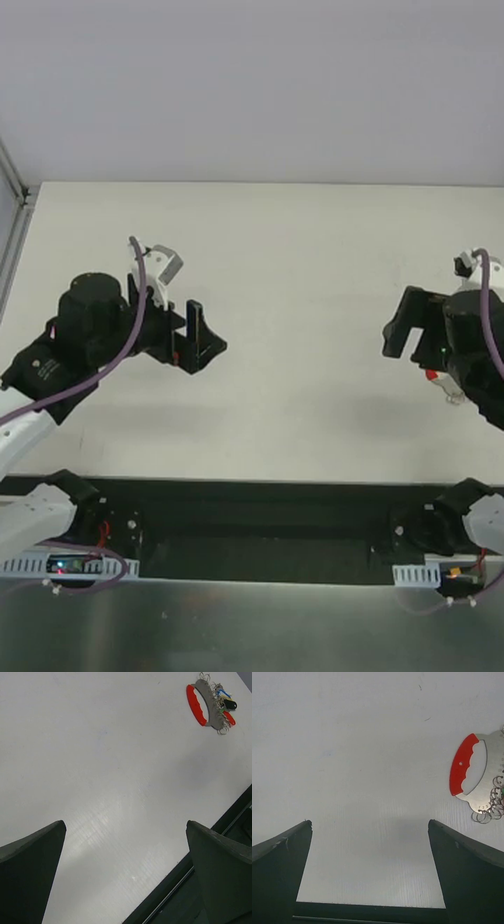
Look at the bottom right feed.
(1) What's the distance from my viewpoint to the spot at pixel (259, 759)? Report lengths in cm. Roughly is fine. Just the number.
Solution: 46
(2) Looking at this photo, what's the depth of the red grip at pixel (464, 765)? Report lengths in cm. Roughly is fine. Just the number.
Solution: 37
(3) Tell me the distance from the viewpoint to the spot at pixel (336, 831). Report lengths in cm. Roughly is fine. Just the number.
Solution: 40
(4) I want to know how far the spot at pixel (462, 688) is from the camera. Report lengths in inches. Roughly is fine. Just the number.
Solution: 15
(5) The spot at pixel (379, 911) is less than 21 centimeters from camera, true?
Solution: no
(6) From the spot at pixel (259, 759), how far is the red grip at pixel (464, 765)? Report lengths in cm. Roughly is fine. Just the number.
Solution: 44
